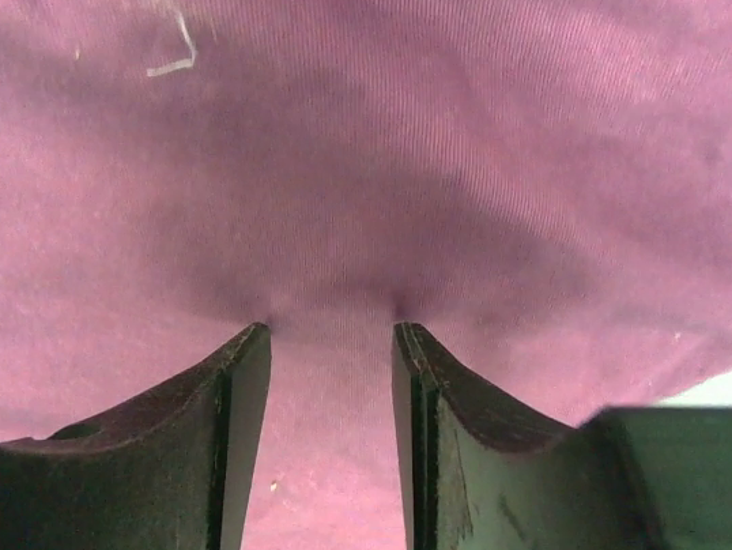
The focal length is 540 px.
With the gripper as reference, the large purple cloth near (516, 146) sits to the right.
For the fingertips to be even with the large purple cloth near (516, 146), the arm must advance 0.012m.
